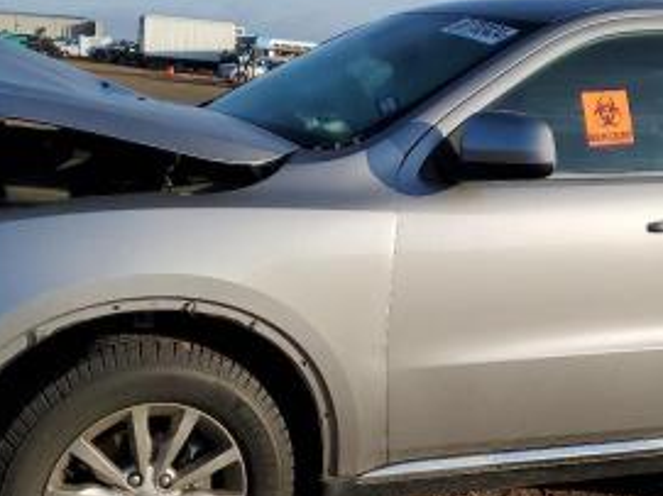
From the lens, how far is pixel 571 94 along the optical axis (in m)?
4.11

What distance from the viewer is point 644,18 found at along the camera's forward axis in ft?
14.0

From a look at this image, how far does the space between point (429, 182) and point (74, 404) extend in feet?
3.78

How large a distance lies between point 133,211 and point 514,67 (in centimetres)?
125

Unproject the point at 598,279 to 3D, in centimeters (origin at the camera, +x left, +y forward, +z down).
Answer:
(-80, 394, 10)

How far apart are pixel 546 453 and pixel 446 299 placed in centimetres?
64

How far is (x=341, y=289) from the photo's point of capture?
368 centimetres

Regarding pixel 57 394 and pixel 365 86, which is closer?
pixel 57 394

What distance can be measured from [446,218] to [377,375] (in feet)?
1.58

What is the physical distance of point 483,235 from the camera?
3799 millimetres

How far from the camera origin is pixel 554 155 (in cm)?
383

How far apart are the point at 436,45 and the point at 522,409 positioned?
49.9 inches

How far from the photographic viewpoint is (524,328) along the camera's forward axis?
388 cm

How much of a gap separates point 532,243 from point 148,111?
1157 mm

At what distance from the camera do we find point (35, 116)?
3454 mm

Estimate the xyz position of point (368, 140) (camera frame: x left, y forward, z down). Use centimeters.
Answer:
(-11, 390, -31)

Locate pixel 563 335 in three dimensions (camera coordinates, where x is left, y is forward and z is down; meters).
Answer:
(-0.69, 3.93, 0.26)

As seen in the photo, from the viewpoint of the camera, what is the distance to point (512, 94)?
13.1ft

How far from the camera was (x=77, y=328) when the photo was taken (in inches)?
139

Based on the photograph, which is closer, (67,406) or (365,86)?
(67,406)
